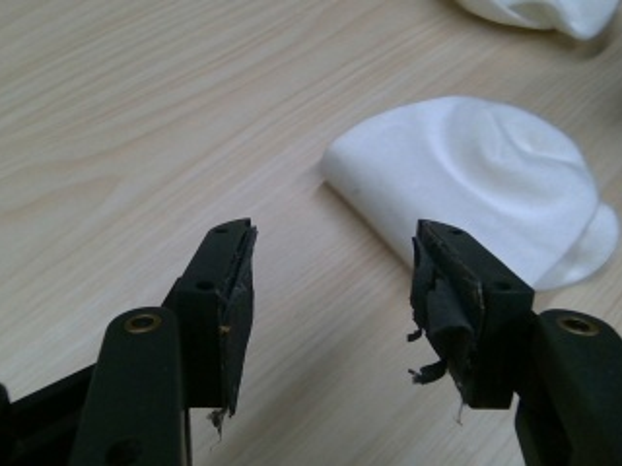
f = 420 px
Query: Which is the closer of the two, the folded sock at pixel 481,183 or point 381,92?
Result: The folded sock at pixel 481,183.
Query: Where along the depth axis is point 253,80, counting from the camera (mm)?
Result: 199 millimeters.
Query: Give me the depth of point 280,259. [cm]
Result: 15.4 centimeters.
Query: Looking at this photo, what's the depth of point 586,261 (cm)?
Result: 15.8 centimeters.
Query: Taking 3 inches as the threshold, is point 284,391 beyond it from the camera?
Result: Yes.
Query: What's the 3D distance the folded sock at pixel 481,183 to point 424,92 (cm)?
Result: 6.4 centimeters.
